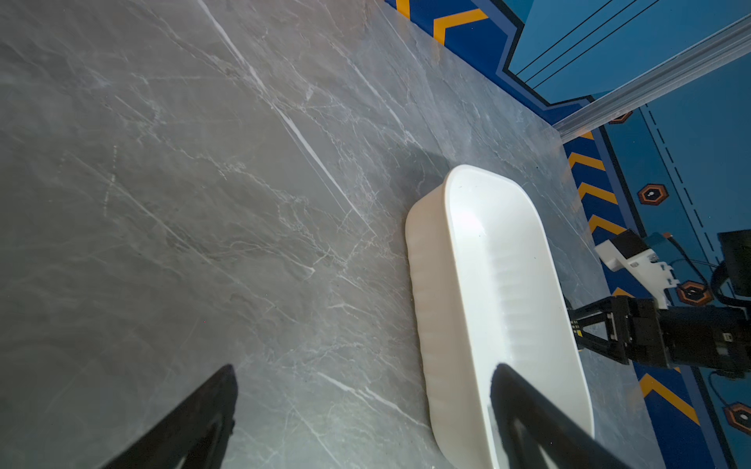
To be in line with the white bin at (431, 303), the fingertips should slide 54 mm right.
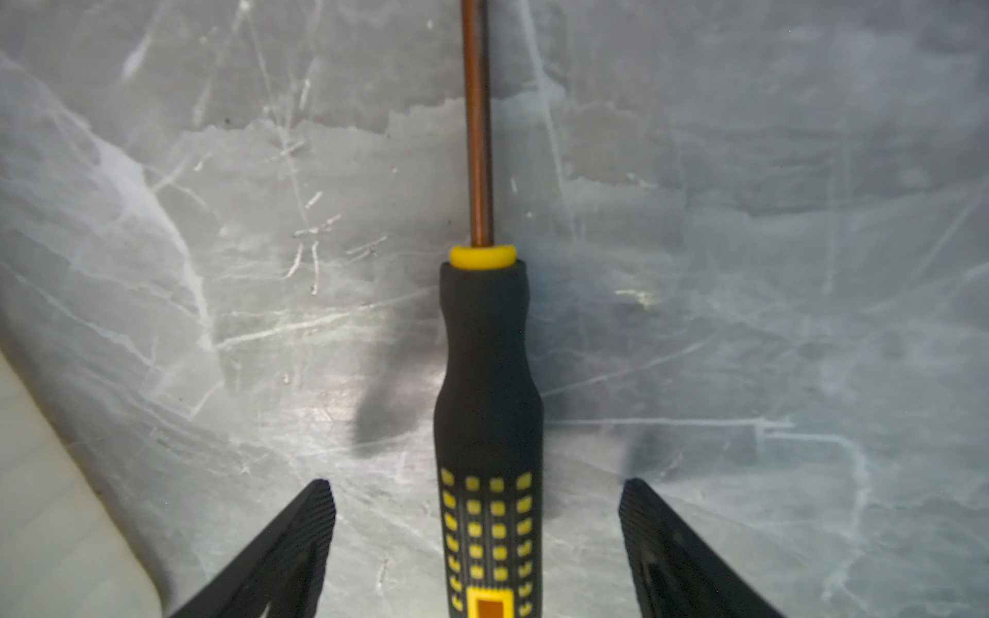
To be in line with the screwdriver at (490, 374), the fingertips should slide 2 mm right.
